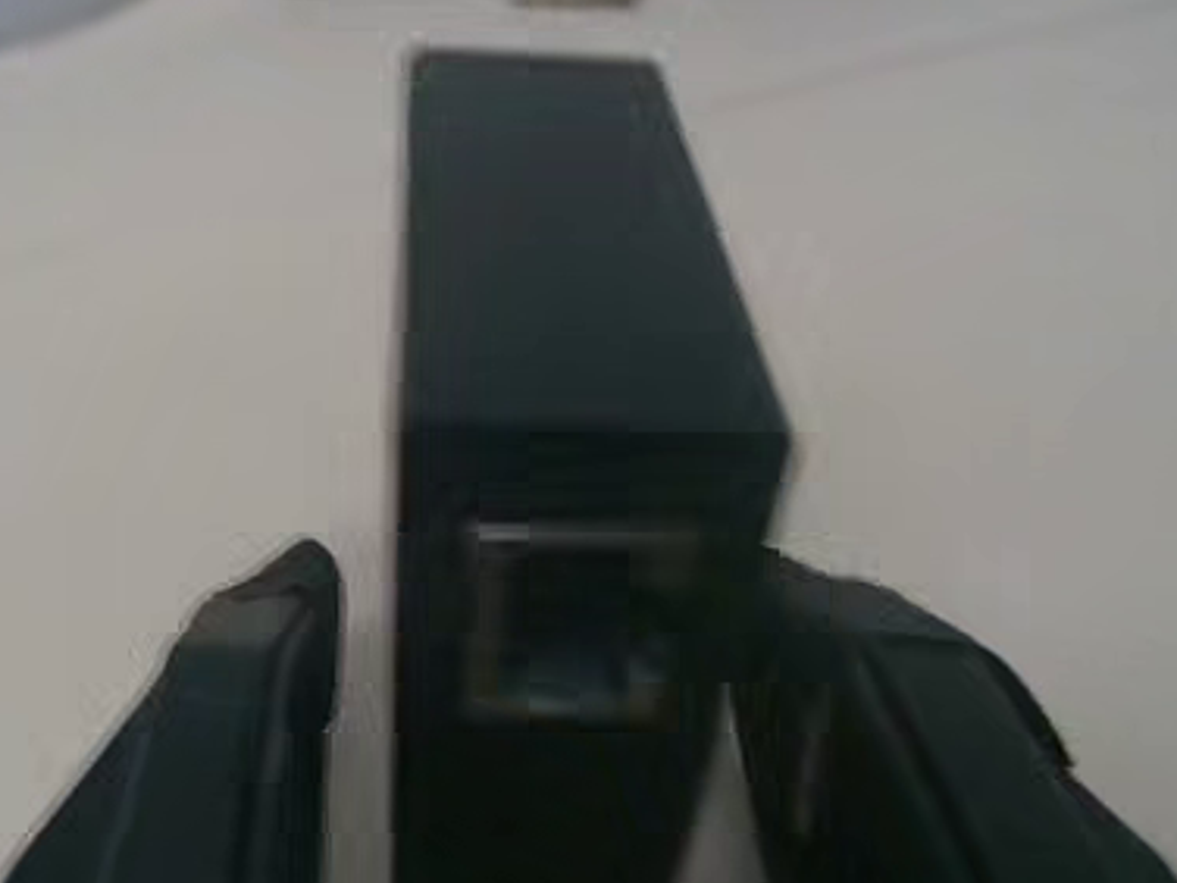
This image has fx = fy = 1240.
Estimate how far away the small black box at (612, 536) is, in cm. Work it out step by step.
Physical span: about 2.2 cm
Edges: (398, 531), (764, 540)
Span in the image = sqrt((764 - 398)^2 + (540 - 531)^2) = 366 px
Distance = focal length * physical span / span in the image = 1240 * 2.2 / 366 = 7.5 cm
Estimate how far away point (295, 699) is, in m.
0.081
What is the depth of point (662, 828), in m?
0.088
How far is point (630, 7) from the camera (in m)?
0.278
